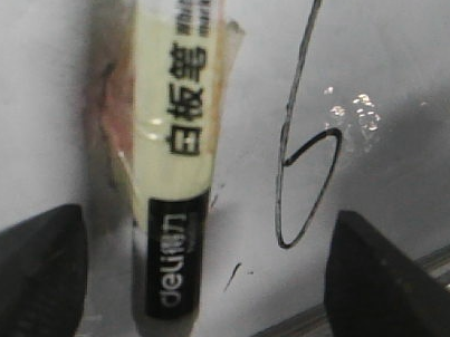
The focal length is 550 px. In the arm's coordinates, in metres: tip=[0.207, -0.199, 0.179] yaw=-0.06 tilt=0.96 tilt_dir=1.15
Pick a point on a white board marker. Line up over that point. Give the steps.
White board marker: at (174, 124)
Where the gripper would land: (205, 248)
Gap right in the image ≈ -0.017 m
Gap up in the image ≈ 0.018 m
Image right, in the arm's axes = (cos(yaw), sin(yaw)) = (cos(-0.06), sin(-0.06)) = (0.998, -0.060)
Image up, in the arm's axes = (-sin(yaw), cos(yaw)) = (0.060, 0.998)
Move = gap right × image right + gap up × image up = -0.017 × (0.998, -0.060) + 0.018 × (0.060, 0.998) = (-0.016, 0.019) m
New position = tip + move = (0.207, -0.199) + (-0.016, 0.019) = (0.191, -0.180) m
Length of the move = √((-0.016)² + 0.019²) = 0.025 m
Lined up to begin with (within 0.02 m)? 0.025 ≥ 0.02, so no
